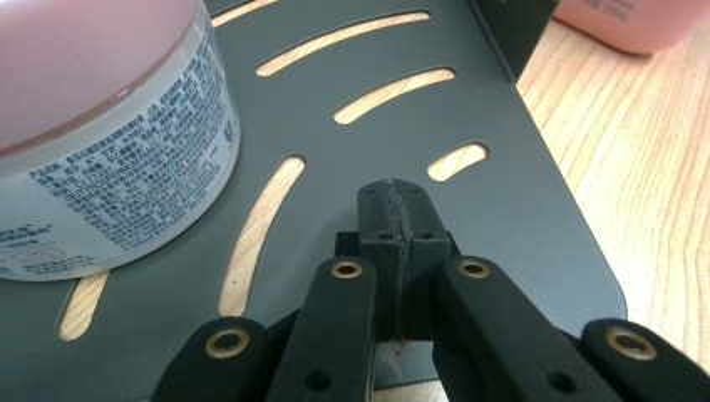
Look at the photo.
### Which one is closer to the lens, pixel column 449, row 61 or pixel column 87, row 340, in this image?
Closer: pixel column 87, row 340

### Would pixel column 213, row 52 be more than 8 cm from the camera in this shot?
yes

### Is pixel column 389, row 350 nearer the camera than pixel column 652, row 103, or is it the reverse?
Pixel column 389, row 350, it seems.

